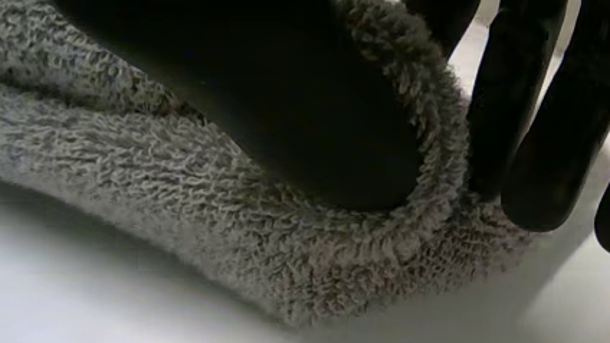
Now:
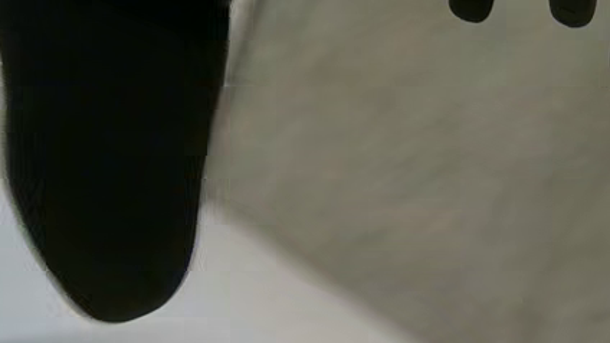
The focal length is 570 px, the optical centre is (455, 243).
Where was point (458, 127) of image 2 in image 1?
out of view
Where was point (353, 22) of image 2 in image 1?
out of view
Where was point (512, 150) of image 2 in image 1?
out of view
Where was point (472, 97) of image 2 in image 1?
out of view
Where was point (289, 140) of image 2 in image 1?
out of view
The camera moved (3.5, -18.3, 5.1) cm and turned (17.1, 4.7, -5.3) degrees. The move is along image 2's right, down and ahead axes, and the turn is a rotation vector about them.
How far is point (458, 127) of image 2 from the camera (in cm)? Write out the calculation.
In image 1: out of view, so can't triangulate
Depth by eye ≈ 70.3 cm
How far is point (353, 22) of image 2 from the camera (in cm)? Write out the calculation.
In image 1: out of view, so can't triangulate
Depth by eye ≈ 77.3 cm
